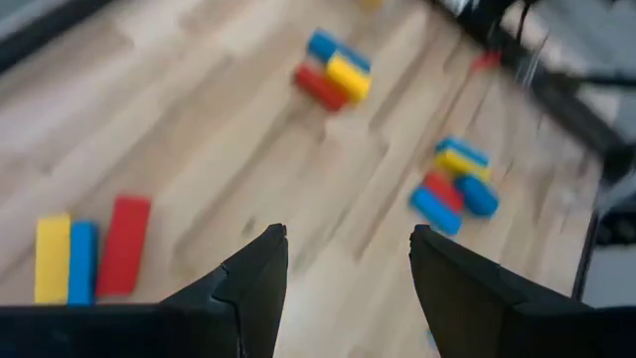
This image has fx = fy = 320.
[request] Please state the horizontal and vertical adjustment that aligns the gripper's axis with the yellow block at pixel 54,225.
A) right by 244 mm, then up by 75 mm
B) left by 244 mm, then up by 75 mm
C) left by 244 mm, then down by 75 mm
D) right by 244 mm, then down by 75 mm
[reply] C
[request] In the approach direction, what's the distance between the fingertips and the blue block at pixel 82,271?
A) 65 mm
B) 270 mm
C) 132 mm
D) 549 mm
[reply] C
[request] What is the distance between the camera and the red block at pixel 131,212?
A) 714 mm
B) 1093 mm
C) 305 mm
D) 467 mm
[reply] C
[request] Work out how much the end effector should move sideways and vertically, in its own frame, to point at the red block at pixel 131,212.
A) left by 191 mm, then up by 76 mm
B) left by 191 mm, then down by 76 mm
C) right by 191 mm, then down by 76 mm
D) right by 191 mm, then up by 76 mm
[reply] B
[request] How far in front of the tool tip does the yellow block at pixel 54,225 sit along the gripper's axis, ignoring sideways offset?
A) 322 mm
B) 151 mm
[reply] B
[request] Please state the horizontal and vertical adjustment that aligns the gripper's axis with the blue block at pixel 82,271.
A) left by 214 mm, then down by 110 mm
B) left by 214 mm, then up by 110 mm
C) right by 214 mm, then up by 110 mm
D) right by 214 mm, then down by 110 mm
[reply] A
